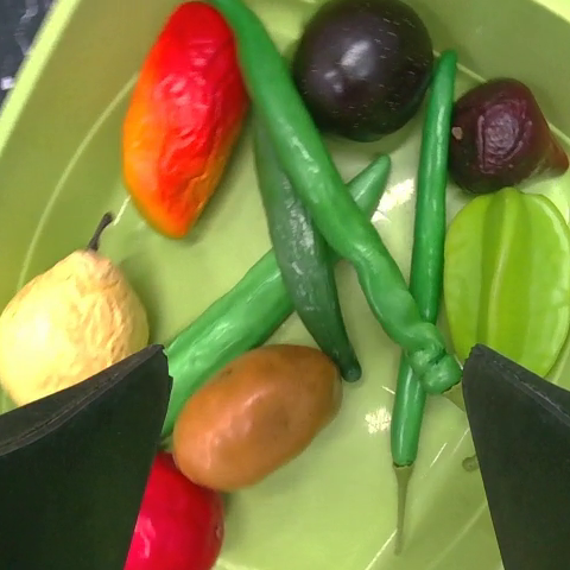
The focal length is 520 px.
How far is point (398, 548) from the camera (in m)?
0.282
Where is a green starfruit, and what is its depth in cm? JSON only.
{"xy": [510, 279], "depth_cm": 22.4}
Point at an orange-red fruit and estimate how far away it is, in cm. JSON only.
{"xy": [184, 113], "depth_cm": 24.0}
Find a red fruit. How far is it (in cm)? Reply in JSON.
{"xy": [176, 523], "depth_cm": 24.7}
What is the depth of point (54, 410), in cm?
9.5
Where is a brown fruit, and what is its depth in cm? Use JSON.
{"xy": [254, 413], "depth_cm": 23.0}
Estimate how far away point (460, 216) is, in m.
0.244
